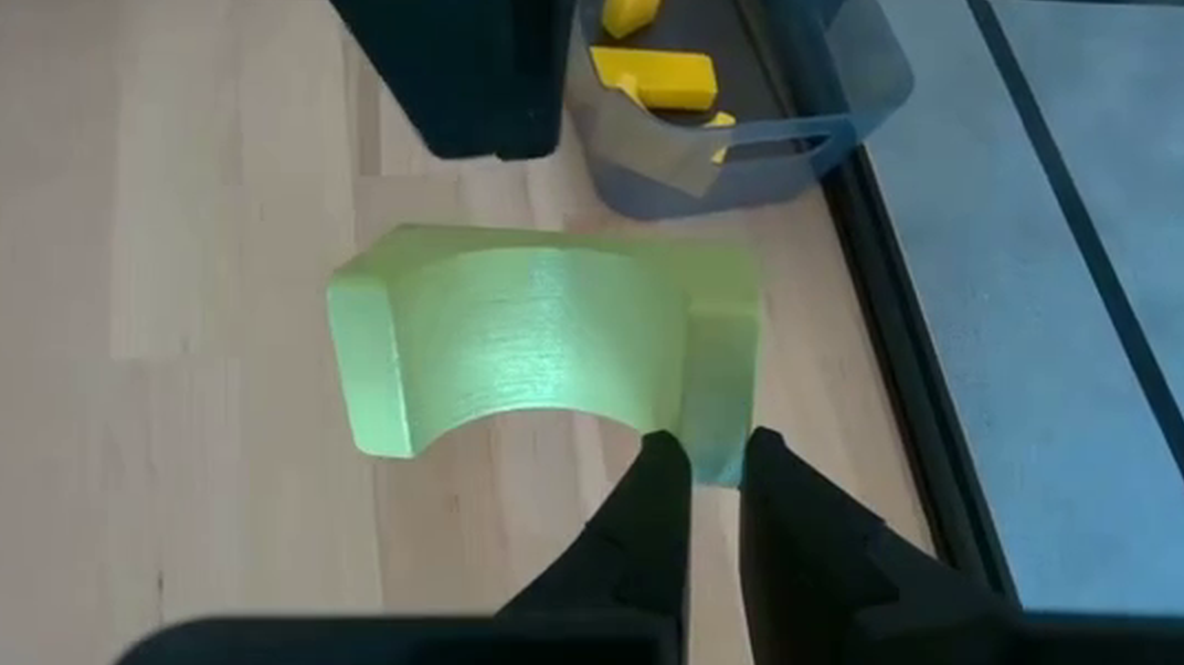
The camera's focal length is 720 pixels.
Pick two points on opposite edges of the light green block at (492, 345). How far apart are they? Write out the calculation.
True size ≈ 6.4 cm
Edges: (333, 332), (755, 367)
Apparent size = √((755 − 333)² + (367 − 332)²) = 423 px
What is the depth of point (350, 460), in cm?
28.3
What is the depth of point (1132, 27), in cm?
194.4
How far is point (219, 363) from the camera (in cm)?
28.5
